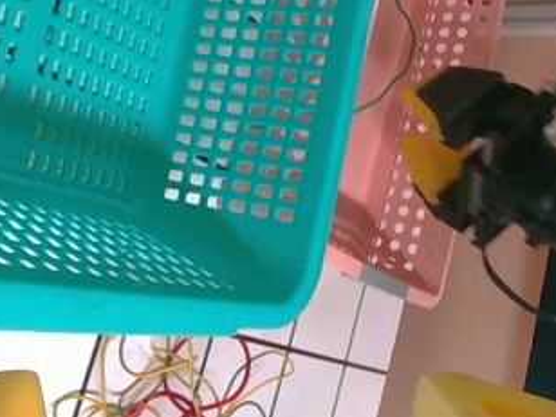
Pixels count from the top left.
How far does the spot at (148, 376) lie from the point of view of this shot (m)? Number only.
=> 0.429
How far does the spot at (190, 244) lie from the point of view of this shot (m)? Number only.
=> 0.372
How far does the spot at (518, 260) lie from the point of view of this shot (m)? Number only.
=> 0.746
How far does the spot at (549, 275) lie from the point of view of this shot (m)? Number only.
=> 0.729
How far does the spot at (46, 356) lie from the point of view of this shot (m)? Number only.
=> 0.365
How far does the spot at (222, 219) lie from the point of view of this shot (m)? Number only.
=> 0.382
